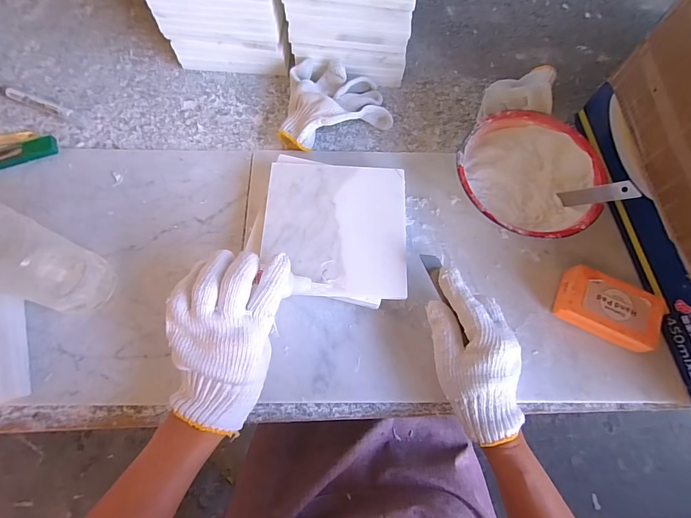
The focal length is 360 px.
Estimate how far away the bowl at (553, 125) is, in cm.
43.2
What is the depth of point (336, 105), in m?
0.45
